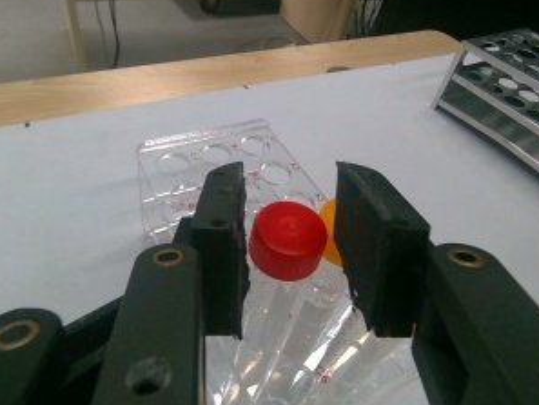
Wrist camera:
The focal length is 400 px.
- In this image, is the red-capped tube narrower than 30 millimetres?
- yep
- Can you tell how far the red-capped tube is from the camera? Roughly is fine. Write numbers in words.
- ninety millimetres
